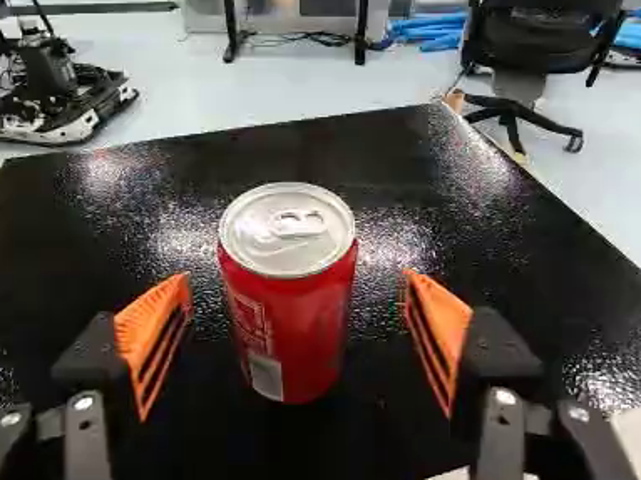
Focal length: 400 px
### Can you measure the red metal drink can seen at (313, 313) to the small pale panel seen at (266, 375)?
2.0 inches

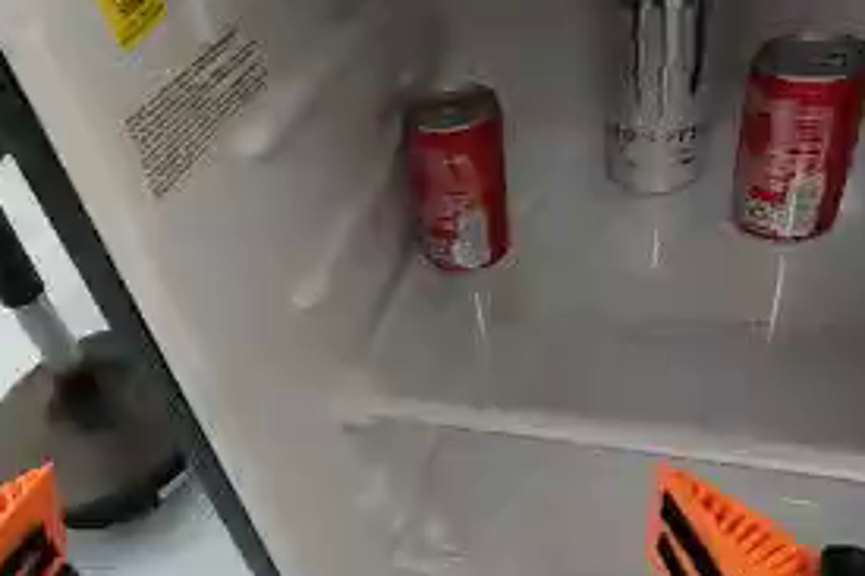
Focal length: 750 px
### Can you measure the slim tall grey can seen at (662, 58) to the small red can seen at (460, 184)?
5.3 inches

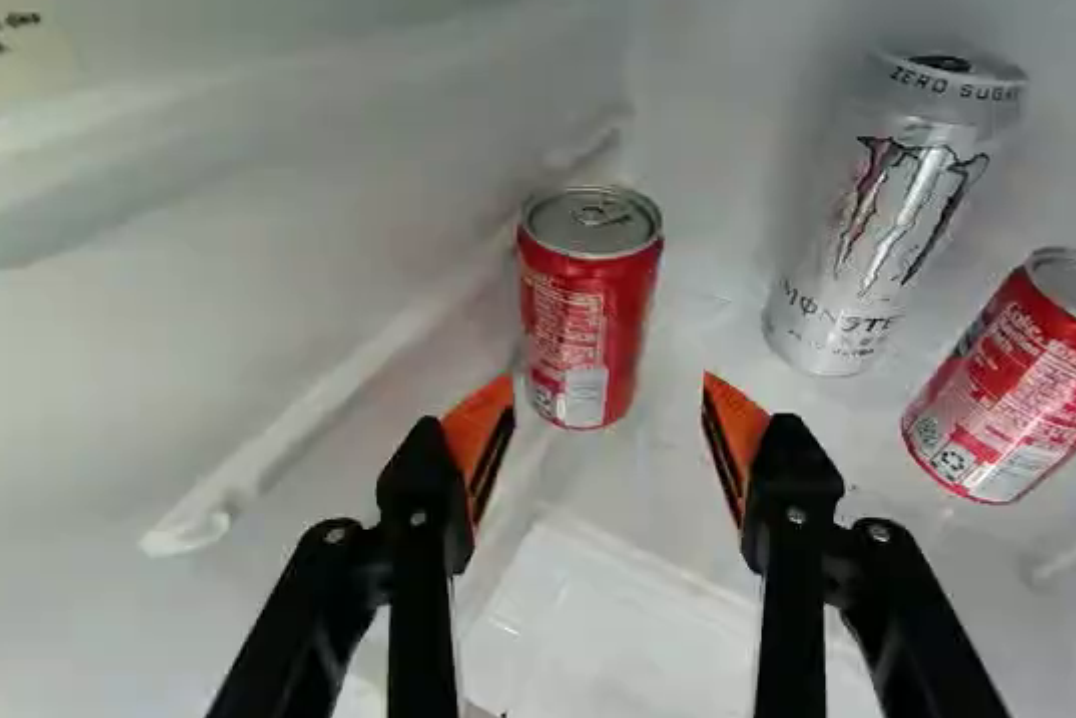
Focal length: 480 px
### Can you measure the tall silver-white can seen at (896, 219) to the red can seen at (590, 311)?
5.1 inches

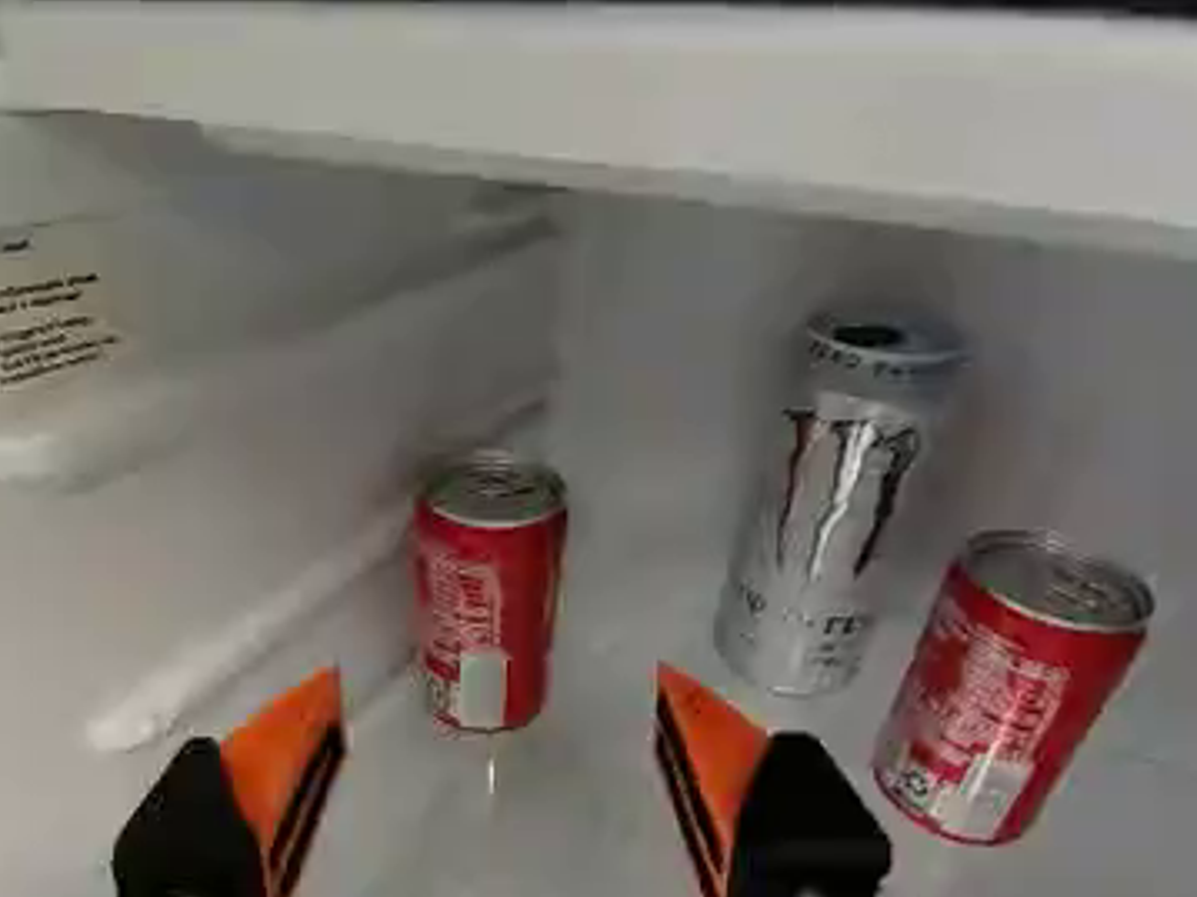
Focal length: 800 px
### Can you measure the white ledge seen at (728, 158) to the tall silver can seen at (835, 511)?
9.0 inches

